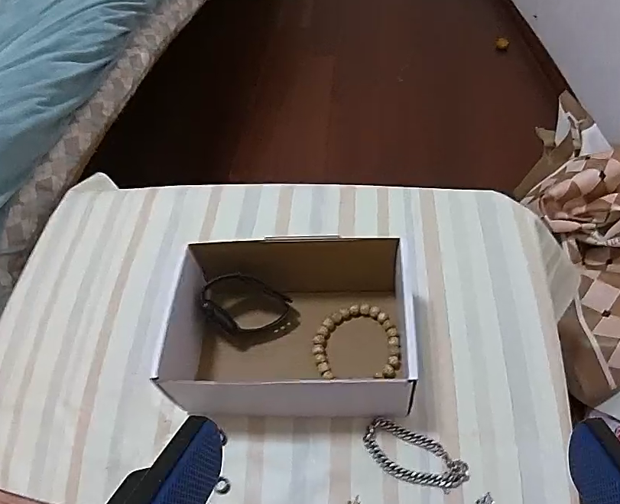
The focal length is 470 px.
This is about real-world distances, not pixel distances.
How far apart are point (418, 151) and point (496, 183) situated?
225 mm

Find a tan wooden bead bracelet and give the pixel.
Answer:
[356, 343]

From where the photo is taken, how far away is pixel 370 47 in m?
1.61

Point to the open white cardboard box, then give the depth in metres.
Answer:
(284,389), 0.300 metres

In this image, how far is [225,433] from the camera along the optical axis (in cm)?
34.6

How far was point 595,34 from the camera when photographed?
103.4 cm

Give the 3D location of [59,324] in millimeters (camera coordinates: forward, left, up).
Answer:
(432, 260, -67)

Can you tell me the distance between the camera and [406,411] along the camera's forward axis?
0.33 m

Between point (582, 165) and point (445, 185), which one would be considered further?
point (445, 185)

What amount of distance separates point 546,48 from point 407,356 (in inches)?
61.21

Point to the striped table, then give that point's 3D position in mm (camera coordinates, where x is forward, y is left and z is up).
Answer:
(108, 324), at (425, 198, -65)

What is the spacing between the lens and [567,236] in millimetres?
715

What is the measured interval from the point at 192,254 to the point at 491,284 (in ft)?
0.86

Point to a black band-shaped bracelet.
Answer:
[245,305]

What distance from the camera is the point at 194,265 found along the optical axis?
0.39 metres

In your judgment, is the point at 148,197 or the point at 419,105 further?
the point at 419,105

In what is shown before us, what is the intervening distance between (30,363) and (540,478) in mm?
474

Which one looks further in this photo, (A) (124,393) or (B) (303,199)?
(B) (303,199)

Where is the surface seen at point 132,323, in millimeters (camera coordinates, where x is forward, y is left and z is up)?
(423, 170, -63)

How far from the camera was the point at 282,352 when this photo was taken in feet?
1.26

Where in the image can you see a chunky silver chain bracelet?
[413,454]

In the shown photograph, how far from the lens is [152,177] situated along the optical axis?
1.27 metres
